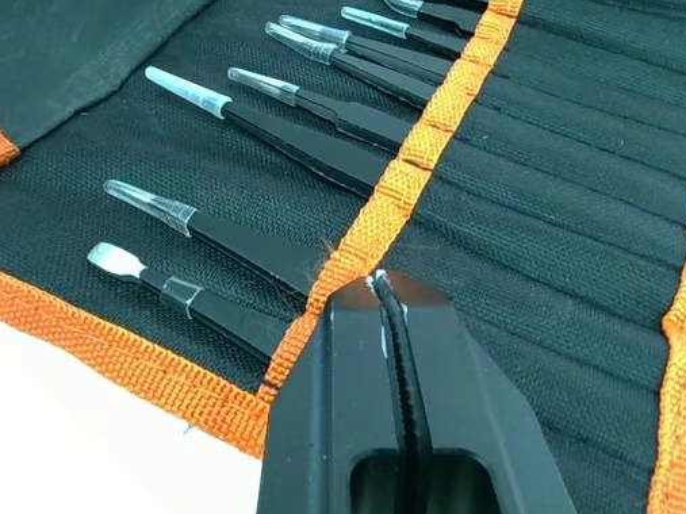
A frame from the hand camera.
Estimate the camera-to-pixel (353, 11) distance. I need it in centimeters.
about 16.7cm
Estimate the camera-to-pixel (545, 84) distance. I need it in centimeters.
about 14.9cm
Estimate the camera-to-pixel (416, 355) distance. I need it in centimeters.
about 7.0cm
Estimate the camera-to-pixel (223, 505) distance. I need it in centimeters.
about 8.8cm
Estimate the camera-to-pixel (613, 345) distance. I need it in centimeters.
about 10.4cm
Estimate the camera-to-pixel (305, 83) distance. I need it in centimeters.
about 15.1cm
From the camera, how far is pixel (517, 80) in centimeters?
about 15.0cm
